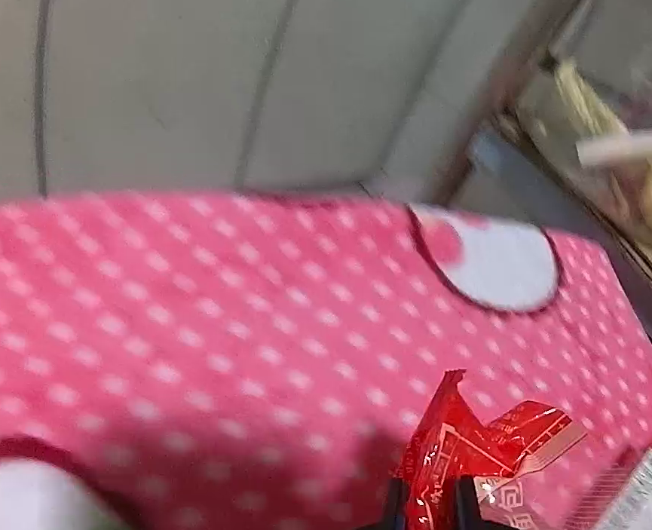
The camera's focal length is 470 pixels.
- what's the real distance the surface at <318, 173> to the surface at <498, 347>
(Unit: cm)
= 87.7
- Check the photo: how much farther is the surface at <375, 96> than the surface at <630, 513>? (Unit: cm)
= 82.2
- What's the depth to the surface at <57, 450>? (Unit: cm)
= 13.5
- Tell me the distance between the surface at <57, 450> and the surface at <630, 513>. (Unit: cm)
= 22.8
- Distance from the surface at <64, 317> to the surface at <435, 248>? (Unit: cm)
= 19.2
- Along the optical axis, what's the offset from the surface at <64, 317> to the surface at <498, 347>? (Unit: cm)
= 5.5
- Am I right that the surface at <435, 248> is closer to the camera than the surface at <318, 173>, or not?
= yes
